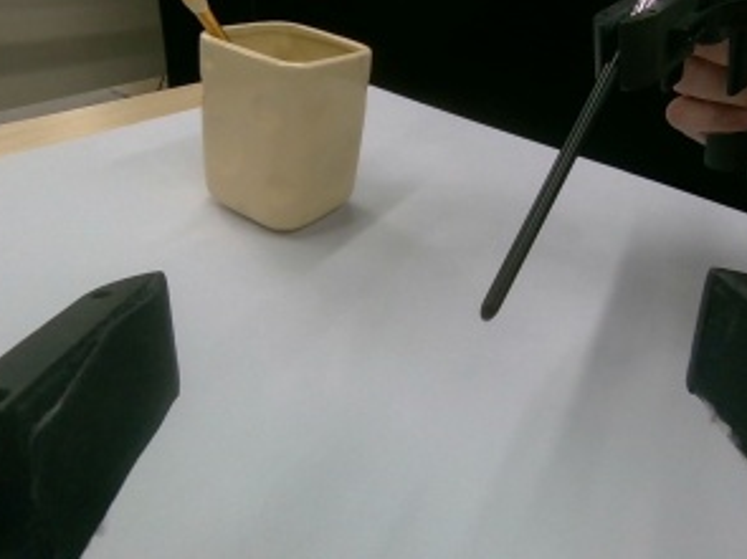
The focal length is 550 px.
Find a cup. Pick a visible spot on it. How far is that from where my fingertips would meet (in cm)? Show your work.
Where the fingertips would meet: pixel (424, 292), depth ≈ 11.4 cm
Cup: pixel (284, 74), depth ≈ 29.2 cm
Ahead = object depth - fingertip depth = 29.2 - 11.4 = 17.8 cm
Right of the fingertips ≈ -5.9 cm
Down from the fingertips ≈ -10.4 cm
Distance = √(ahead² + right² + down²) = √(17.8² + (-5.9)² + (-10.4)²) = 21.4 cm
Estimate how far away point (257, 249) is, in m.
0.34
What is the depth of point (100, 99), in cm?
153.6
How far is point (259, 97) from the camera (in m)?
0.30
